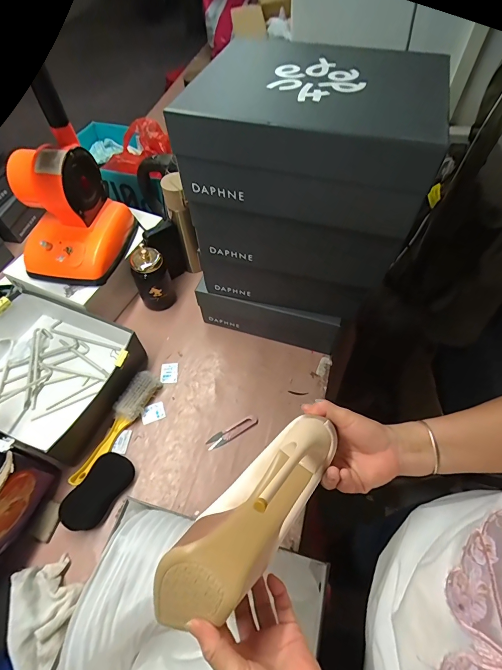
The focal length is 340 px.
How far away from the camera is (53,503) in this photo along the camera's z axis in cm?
58.9

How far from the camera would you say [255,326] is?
0.738 m

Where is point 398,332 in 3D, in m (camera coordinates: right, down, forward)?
(0.412, -0.006, 0.951)

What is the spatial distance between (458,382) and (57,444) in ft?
3.368

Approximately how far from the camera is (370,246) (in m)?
0.450

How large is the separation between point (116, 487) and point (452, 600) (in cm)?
51.7

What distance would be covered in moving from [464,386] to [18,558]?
1.109 metres

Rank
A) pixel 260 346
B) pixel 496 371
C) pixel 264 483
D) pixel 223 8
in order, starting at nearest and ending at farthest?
pixel 264 483 < pixel 260 346 < pixel 496 371 < pixel 223 8

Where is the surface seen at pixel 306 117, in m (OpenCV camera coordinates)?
(0.063, -0.246, 0.386)

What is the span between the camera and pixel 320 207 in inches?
16.33

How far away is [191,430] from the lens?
0.657 m

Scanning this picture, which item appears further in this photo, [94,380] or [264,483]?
[94,380]

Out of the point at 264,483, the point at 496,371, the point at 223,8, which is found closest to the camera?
the point at 264,483

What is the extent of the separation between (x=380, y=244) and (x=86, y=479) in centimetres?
59.6

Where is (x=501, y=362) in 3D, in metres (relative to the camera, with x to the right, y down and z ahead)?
(0.659, 0.073, 0.899)

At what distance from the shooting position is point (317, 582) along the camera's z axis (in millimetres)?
474

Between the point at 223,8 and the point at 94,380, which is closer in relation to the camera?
the point at 94,380

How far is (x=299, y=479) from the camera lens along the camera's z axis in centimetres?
36.8

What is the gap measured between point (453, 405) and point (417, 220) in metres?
0.584

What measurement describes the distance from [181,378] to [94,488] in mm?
248

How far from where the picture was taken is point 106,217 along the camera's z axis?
2.356 ft

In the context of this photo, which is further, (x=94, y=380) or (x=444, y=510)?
(x=94, y=380)

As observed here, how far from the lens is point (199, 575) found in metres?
0.294
